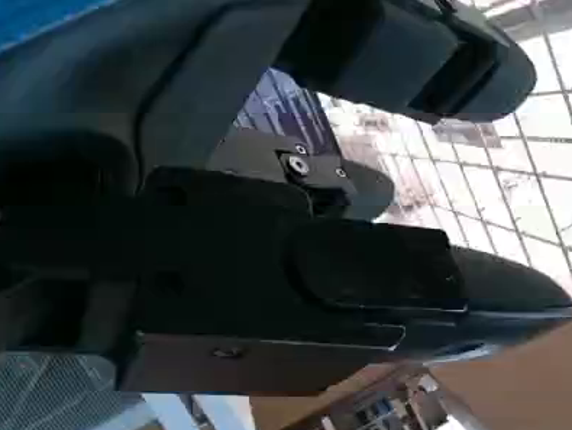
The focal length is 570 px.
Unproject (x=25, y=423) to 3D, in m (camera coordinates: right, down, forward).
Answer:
(-0.621, 0.497, 1.333)

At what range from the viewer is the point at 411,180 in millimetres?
4969

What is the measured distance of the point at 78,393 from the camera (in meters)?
1.33

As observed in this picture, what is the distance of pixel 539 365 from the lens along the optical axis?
104.24 inches

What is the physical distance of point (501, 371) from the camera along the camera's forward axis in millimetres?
2720

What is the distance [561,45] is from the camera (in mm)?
3024

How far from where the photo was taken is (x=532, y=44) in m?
3.23

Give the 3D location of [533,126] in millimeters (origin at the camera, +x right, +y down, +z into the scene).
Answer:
(1539, -547, 3512)

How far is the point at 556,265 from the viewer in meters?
3.80

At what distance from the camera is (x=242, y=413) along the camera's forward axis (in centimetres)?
115.7

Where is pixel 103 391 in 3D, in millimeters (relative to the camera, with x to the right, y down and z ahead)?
(-428, 415, 1318)

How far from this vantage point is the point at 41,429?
4.383 ft
